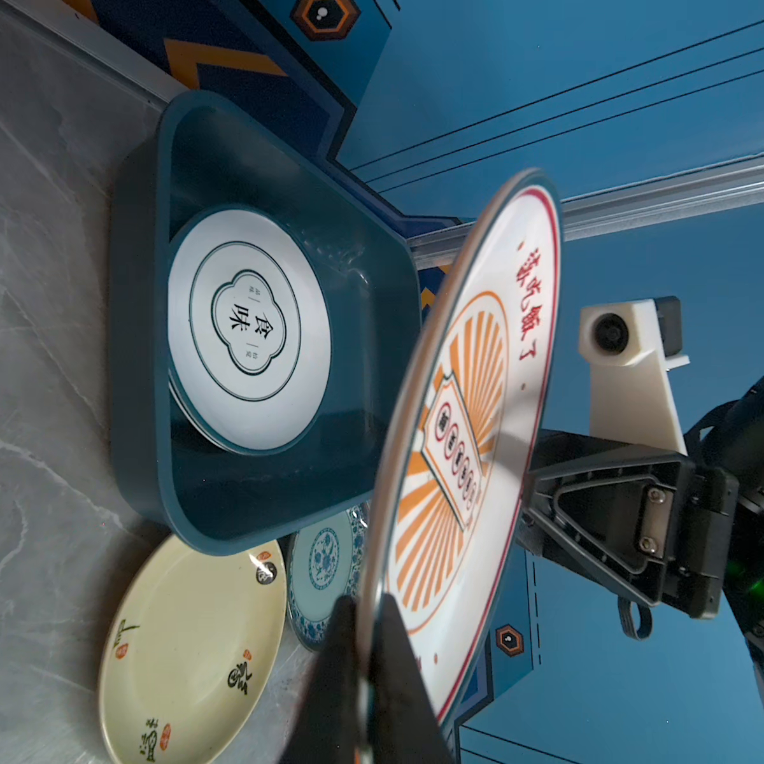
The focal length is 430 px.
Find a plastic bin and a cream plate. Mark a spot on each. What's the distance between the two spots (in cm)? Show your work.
Plastic bin: pixel (230, 502), depth: about 30.7 cm
Cream plate: pixel (192, 645), depth: about 29.4 cm
Difference across the image: about 9.2 cm
Depth difference = 30.7 - 29.4 = 1.3 cm
Total distance = sqrt(difference across the image^2 + depth difference^2) = sqrt(9.2^2 + 1.3^2) = 9.3 cm
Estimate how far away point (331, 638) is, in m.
0.076
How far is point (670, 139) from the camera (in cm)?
47.4
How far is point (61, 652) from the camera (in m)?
0.227
